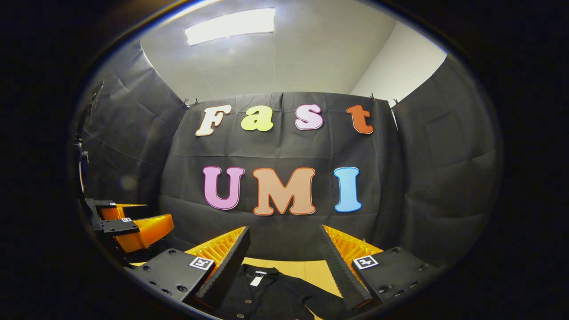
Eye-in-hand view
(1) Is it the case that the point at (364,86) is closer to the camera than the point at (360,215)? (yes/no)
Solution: No
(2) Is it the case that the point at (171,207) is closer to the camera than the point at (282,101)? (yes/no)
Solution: Yes
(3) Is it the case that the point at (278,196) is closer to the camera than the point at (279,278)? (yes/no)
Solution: No
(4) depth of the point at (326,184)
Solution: The depth is 0.802 m.
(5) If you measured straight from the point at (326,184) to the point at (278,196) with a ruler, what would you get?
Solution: Around 0.279 m, point to point.
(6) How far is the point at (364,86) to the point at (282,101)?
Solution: roughly 1.689 m
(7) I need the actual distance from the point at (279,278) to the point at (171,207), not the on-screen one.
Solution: Close to 0.888 m.
